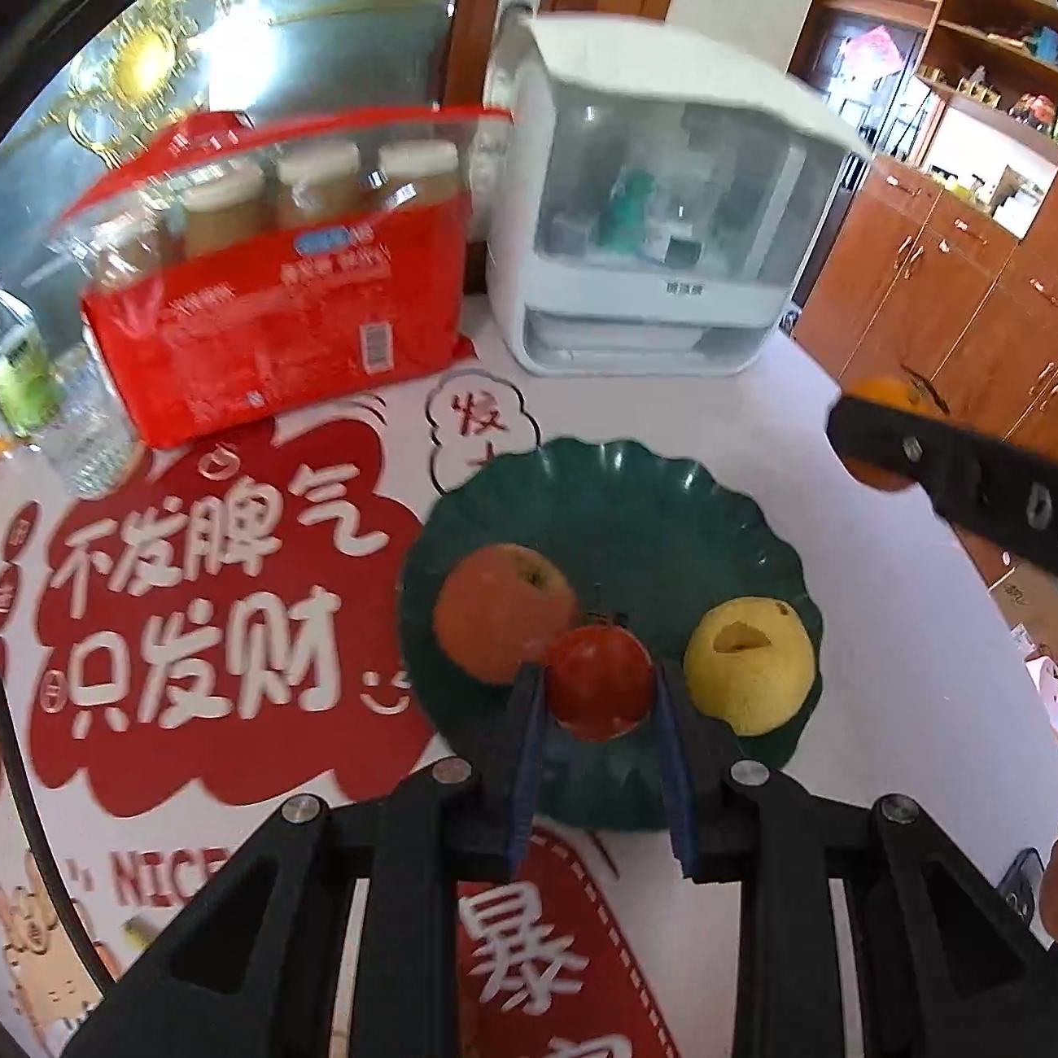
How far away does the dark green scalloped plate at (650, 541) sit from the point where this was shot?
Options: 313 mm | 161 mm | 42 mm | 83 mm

313 mm

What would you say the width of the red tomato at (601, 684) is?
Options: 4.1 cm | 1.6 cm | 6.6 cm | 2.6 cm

2.6 cm

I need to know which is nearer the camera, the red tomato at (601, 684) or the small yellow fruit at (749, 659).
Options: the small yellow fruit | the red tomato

the red tomato

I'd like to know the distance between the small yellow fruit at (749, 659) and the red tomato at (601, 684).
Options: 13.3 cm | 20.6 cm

13.3 cm

